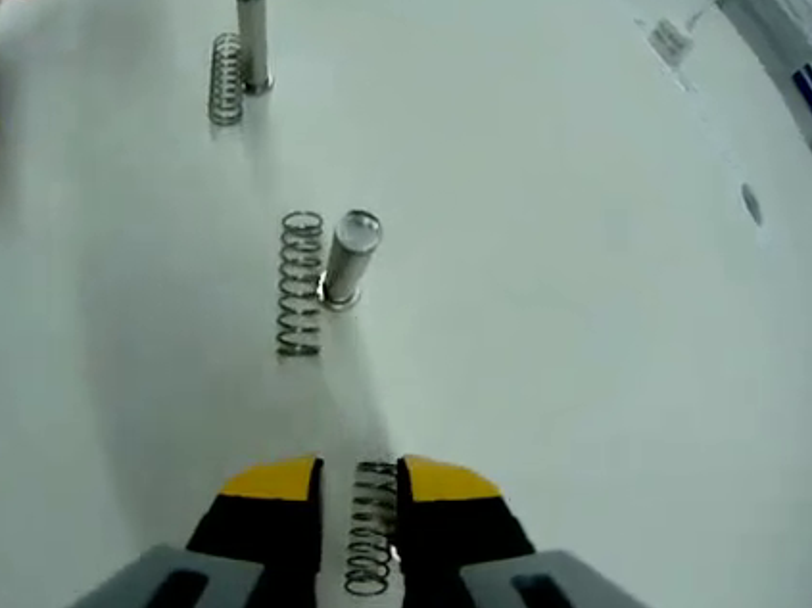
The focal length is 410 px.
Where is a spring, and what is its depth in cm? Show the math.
Location: (302, 240)
Edges: (297, 356), (302, 212)
Size in the image = sqrt((302 - 297)**2 + (356 - 212)**2) = 144 px
Real size ~ 5.7 cm
Depth = focal length * real size / size in the image = 410 * 5.7 / 144 = 16.2 cm
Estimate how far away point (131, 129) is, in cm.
16.1
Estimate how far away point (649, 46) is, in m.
0.273
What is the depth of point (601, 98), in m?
0.221
